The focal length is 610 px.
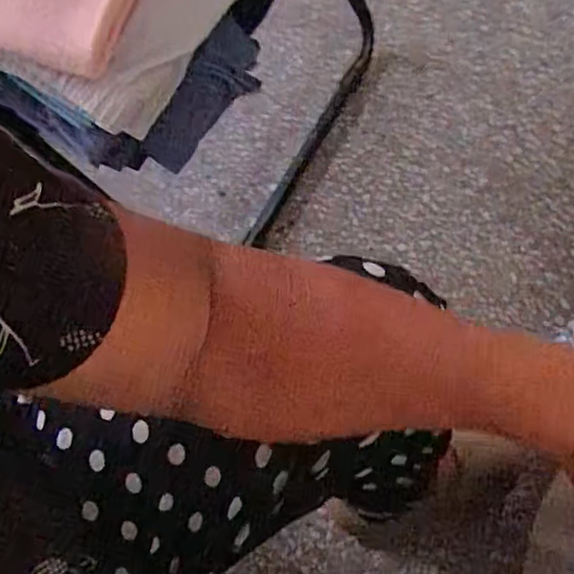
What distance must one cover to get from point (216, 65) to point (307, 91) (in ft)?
1.508

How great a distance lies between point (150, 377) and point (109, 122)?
0.276 m

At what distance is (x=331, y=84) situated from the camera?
0.987 metres

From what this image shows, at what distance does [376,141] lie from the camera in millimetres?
947

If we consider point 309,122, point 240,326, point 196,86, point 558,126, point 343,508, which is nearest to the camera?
point 240,326

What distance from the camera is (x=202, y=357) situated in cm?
30.5

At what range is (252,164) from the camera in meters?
0.967

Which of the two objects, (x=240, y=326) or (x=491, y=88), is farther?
(x=491, y=88)

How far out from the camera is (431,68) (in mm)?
996

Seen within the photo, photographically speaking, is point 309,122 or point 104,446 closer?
point 104,446

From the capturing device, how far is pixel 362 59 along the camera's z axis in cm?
96.6

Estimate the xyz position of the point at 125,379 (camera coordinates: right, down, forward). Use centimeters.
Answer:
(-8.2, 4.7, 32.1)

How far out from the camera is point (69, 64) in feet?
1.637

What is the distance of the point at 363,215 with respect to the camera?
923 millimetres

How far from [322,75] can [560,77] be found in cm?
37.7

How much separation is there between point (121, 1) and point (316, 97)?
52.3 centimetres

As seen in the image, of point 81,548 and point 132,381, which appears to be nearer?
point 132,381

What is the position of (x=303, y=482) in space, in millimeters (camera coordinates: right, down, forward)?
(13, 147, 468)

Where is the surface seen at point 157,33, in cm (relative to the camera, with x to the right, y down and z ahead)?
(-10.7, -21.3, 51.6)

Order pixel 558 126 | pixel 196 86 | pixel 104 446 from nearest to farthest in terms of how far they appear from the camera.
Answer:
1. pixel 104 446
2. pixel 196 86
3. pixel 558 126

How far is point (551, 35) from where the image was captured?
3.272 ft

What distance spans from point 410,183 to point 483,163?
0.118m

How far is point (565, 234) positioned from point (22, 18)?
70.0 centimetres
